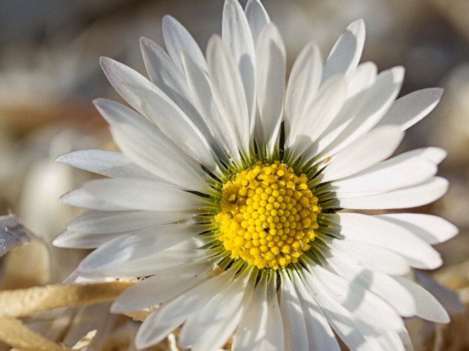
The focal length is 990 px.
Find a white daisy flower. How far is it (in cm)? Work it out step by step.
Location: (263, 201)
Edge pixels: (102, 60), (411, 347)
Size in pixels = √((411 − 102)² + (347 − 60)²) = 422 px
Actual size ≈ 2.7 cm
Depth = focal length × actual size ÷ size in pixels = 990 × 2.7 ÷ 422 = 6.3 cm
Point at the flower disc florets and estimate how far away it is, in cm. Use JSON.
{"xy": [267, 215], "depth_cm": 6.4}
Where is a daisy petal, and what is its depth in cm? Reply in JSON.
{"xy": [131, 196], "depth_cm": 6.2}
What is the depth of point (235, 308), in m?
0.06
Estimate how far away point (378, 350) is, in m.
0.06
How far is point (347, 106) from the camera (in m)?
0.06
